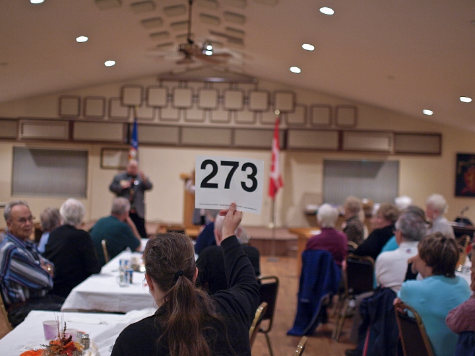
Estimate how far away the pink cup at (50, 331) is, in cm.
220.5
